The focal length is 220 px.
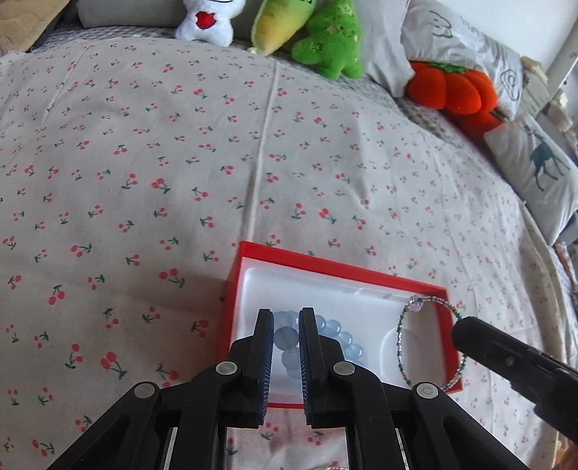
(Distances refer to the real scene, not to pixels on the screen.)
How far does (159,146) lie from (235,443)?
0.884 feet

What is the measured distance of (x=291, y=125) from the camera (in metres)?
0.313

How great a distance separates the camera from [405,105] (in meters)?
0.653

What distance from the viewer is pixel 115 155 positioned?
0.211m

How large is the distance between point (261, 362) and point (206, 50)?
41.1 cm

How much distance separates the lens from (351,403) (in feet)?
0.206

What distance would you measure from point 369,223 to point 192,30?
48.0 centimetres

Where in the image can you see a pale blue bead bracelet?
(341, 334)

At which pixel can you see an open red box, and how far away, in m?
(324, 264), 0.175 m

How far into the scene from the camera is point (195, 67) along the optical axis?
0.936ft

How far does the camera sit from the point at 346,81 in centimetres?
52.0

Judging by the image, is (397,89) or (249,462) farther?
(397,89)

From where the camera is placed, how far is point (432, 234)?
333 mm

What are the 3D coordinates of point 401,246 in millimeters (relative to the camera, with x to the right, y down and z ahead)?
(126, 3, 281)

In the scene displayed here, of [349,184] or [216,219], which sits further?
[349,184]

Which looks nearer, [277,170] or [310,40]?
[277,170]

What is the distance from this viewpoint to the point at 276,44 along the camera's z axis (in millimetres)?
430

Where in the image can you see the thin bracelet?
(400,340)

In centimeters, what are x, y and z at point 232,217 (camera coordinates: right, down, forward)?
(-4.9, -2.2, 22.6)

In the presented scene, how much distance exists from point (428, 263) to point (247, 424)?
286mm
